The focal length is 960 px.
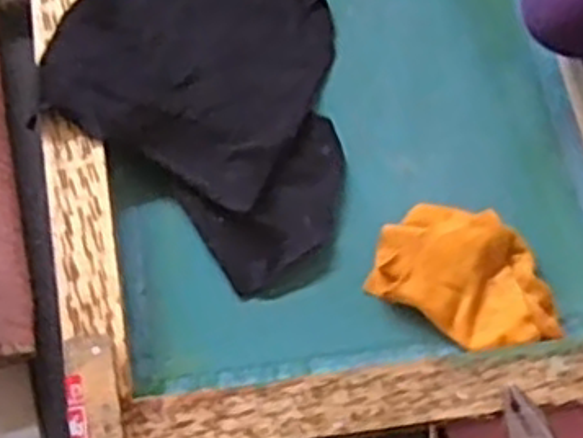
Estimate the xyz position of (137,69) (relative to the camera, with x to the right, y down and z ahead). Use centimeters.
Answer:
(-9.8, -9.5, 60.6)

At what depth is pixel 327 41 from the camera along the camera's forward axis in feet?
2.106

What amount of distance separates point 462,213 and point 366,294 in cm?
7.7

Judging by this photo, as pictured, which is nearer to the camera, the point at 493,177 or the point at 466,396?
the point at 466,396

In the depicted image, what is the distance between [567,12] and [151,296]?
0.991ft

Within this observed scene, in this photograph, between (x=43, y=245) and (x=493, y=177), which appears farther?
(x=493, y=177)

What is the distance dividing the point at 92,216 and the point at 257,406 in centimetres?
14.6

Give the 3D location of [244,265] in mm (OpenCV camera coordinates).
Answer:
(-29, 28, 584)

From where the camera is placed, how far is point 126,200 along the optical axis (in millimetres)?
588

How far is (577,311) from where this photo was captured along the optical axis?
0.600 metres

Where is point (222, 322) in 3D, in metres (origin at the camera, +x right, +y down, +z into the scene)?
(-0.042, 0.062, 0.583)

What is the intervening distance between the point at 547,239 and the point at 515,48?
0.431ft

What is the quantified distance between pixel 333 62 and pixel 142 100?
13.1 centimetres

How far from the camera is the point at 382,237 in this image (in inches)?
23.65

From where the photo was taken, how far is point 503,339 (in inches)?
22.22

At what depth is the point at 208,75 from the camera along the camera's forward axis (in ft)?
2.026

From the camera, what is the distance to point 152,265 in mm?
587

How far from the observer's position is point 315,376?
0.548 meters

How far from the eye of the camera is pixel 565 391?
548 mm

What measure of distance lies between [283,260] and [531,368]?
0.154 meters

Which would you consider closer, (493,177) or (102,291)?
(102,291)
